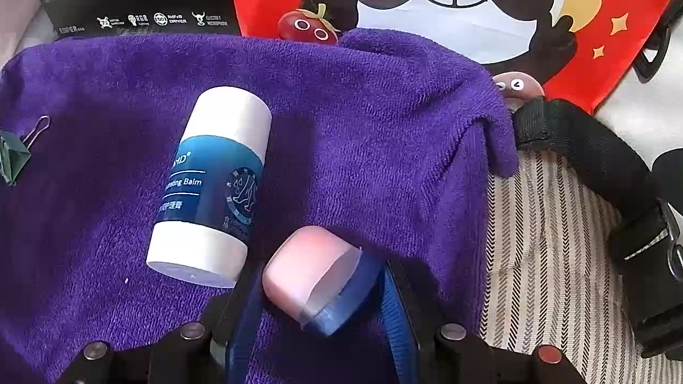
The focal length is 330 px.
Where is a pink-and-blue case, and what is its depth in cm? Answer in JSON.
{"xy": [317, 284], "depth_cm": 10.5}
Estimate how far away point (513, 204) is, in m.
0.14
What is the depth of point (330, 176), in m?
0.15
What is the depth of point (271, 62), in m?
0.15
